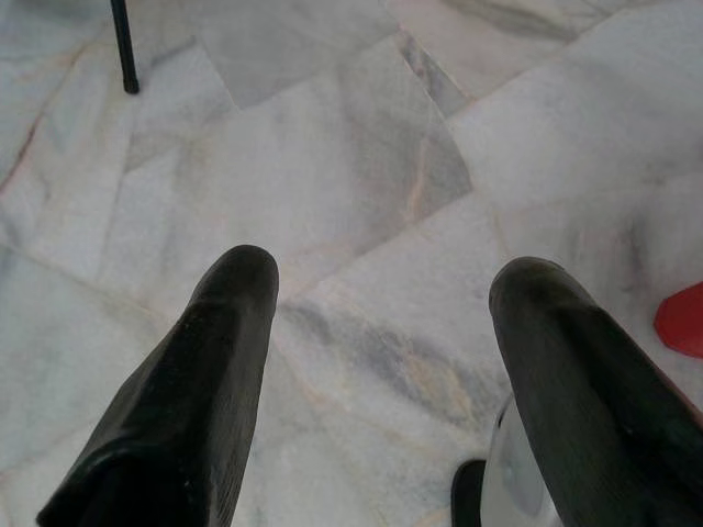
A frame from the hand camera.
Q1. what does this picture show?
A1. two dark gripper fingers pointing out over a pale marble floor, with a thin black leg, a red object and a whitish object partly in view near the edges.

Q2. Pixel (519, 385) and pixel (316, 497): which of them is farther from the lens?
A2. pixel (316, 497)

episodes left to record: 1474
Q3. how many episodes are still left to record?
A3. 1474 episodes

Q4. Which of these is closer to the viewer: the marble floor seen at (363, 166) or pixel (599, 339)?
A4. pixel (599, 339)

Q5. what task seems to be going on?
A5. not clear, the open gripper isn't holding anything

Q6. depth check: pixel (29, 475) vs pixel (54, 92), which is farther
A6. pixel (54, 92)

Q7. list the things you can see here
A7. gripper fingers, marble floor, thin black leg, red object, whitish object, small black object

